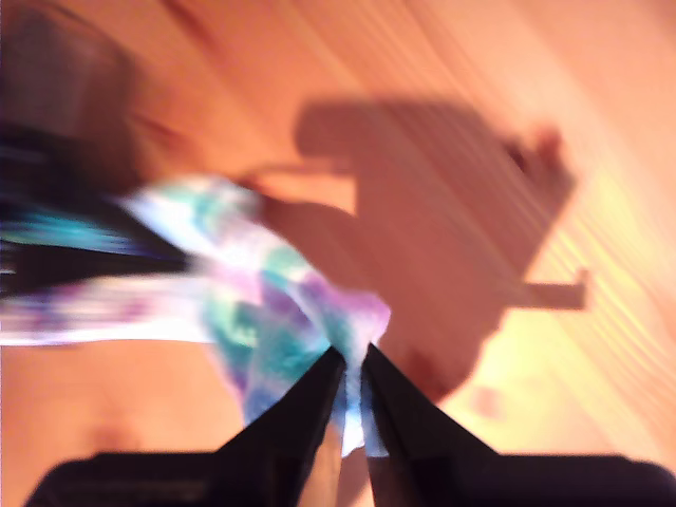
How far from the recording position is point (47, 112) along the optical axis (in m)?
0.27

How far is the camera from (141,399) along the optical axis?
0.26 meters

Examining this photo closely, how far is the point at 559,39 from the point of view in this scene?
234 millimetres

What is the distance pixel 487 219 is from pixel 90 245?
0.18 m

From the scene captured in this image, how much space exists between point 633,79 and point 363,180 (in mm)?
136

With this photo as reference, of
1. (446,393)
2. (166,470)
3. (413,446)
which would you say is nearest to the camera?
(166,470)

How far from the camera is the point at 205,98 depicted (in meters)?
0.26

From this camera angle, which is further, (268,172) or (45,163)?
(268,172)

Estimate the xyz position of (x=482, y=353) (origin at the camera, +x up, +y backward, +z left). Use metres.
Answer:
(-0.049, -0.238, -0.068)

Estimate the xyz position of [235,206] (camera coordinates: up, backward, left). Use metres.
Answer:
(0.025, -0.250, 0.057)

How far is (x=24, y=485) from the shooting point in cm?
26.9

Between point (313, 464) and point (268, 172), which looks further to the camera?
point (268, 172)

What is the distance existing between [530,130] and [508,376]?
0.12m

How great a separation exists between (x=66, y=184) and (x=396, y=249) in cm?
15.1

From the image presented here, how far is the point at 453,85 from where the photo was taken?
24.0 cm

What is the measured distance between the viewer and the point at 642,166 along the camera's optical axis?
229 millimetres

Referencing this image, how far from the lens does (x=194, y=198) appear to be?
9.82 inches
